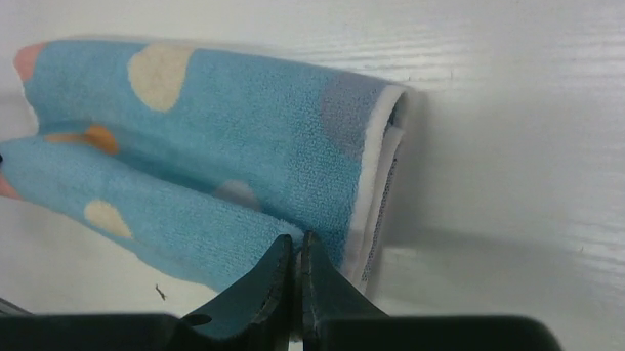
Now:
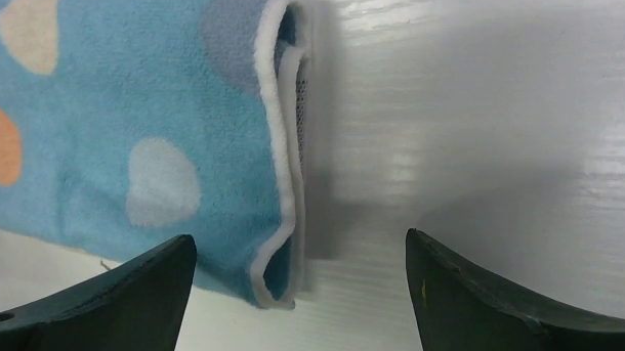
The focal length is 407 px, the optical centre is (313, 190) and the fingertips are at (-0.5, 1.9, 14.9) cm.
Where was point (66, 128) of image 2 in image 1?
[164, 158]
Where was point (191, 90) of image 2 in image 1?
[289, 142]
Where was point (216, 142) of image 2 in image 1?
[295, 194]
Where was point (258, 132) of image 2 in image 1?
[345, 190]
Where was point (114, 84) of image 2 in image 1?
[219, 128]
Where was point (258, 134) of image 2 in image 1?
[344, 192]
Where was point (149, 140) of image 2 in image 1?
[232, 182]
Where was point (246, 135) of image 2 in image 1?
[330, 192]
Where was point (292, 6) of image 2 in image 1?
[402, 94]
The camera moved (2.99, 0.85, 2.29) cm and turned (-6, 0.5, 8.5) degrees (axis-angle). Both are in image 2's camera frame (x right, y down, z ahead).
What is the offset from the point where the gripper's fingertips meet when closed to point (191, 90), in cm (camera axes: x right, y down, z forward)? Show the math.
Match in image 1: (289, 142)
Lens distortion: small
Without the rotation = (289, 142) rotated by (6, -0.5, -8.5) degrees = (275, 103)
Parallax in x = 275 - 191 = 84 px
Pixels from centre = 275 - 313 = -38 px
Depth = (focal length × move right - pixels from centre × move ahead) / parallax = (407 × 2.99 - (-38) × 2.29) / 84 = (1216.93 - (-87.02)) / 84 = 1303.95 / 84 = 15.5 cm
Right of the camera = (x - centre x) × depth / focal length = (191 - 313) × 15.5 / 407 = -4.6 cm
Down from the camera = (y - centre y) × depth / focal length = (90 - 190) × 15.5 / 407 = -3.8 cm
Offset = (right, down, depth) - fingertips = (-4.6, -3.8, 15.5) - (-0.5, 1.9, 14.9) = (-4.1, -5.7, 0.6) cm
Between the fingers? no
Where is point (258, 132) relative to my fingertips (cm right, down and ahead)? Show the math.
Match in image 1: (345, 190)
Lens distortion: small
Without the rotation = (345, 190) rotated by (6, -0.5, -8.5) degrees = (338, 143)
Parallax in x = 338 - 258 = 80 px
Pixels from centre = 338 - 313 = 25 px
Depth = (focal length × move right - pixels from centre × move ahead) / parallax = (407 × 2.99 - 25 × 2.29) / 80 = (1216.93 - 57.25) / 80 = 1159.68 / 80 = 14.5 cm
Right of the camera = (x - centre x) × depth / focal length = (258 - 313) × 14.5 / 407 = -2.0 cm
Down from the camera = (y - centre y) × depth / focal length = (132 - 190) × 14.5 / 407 = -2.1 cm
Offset = (right, down, depth) - fingertips = (-2.0, -2.1, 14.5) - (-0.5, 1.9, 14.9) = (-1.5, -4.0, -0.4) cm
Between the fingers? no
